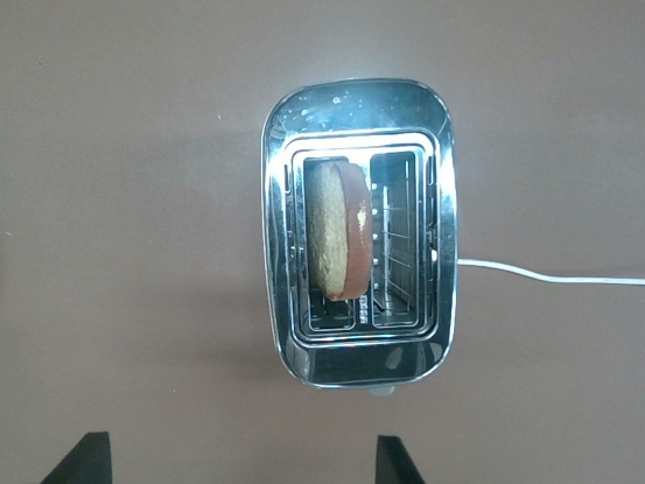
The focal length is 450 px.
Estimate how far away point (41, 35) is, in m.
0.51
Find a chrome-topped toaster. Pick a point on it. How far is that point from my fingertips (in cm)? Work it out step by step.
Where the fingertips would meet: at (248, 446), depth ~ 16.4 cm
Chrome-topped toaster: at (369, 360), depth ~ 37.2 cm
Ahead = object depth - fingertip depth = 37.2 - 16.4 = 20.8 cm
Right of the fingertips ~ 8.6 cm
Down from the fingertips ~ 0.6 cm
Straight-line distance = sqrt(ahead**2 + right**2 + down**2) = sqrt(20.8**2 + 8.6**2 + 0.6**2) = 22.5 cm
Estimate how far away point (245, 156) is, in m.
0.53
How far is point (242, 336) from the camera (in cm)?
56.2
